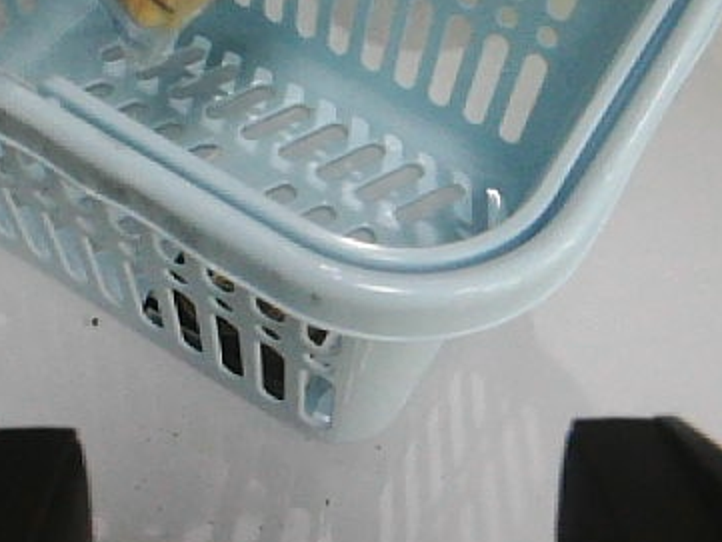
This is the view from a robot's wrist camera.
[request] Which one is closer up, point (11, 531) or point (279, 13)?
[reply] point (11, 531)
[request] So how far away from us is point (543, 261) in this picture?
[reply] roughly 244mm
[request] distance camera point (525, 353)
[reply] roughly 443mm
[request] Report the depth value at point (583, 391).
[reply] roughly 437mm
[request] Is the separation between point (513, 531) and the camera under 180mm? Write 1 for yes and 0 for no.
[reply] 0
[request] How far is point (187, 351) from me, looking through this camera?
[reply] roughly 402mm
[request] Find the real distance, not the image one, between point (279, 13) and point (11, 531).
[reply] roughly 426mm
